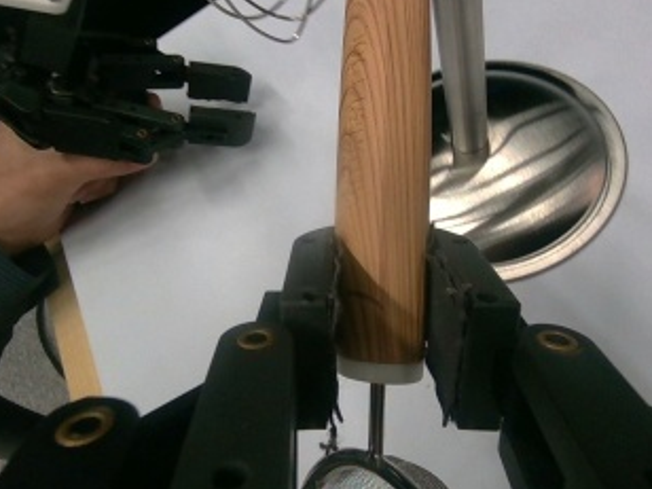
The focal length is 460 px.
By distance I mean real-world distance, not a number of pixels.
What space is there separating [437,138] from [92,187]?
0.769 ft

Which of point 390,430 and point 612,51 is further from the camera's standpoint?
point 612,51

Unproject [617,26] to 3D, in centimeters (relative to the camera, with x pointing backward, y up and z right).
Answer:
(-26.6, 12.8, 17.1)

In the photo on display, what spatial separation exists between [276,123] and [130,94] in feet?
0.311

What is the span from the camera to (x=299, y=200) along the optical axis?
0.283 metres

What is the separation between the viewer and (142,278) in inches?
11.53

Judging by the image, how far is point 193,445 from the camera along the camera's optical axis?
52 millimetres

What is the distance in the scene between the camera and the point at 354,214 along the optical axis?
98mm

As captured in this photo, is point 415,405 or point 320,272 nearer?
point 320,272

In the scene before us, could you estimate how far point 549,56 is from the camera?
10.66 inches

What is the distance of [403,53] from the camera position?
101 mm

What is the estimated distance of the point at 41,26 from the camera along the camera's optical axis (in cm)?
23.2

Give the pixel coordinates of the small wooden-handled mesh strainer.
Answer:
(384, 166)

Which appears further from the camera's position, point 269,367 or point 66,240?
point 66,240

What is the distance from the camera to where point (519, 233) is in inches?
8.79

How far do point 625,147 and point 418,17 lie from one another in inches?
7.12

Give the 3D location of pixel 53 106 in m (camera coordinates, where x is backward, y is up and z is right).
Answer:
(-0.246, 0.073, -0.145)

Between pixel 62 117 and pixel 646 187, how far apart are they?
299 millimetres
